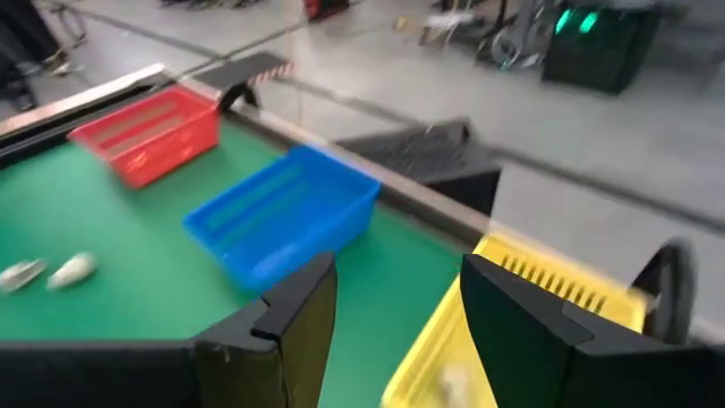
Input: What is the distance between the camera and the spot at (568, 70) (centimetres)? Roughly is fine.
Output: 215cm
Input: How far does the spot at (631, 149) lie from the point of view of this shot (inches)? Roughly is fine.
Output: 63in
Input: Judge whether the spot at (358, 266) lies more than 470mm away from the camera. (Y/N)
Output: N
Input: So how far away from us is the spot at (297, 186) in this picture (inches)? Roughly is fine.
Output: 16in
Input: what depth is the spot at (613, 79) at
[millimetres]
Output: 2006mm
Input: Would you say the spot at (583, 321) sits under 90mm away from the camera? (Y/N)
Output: Y
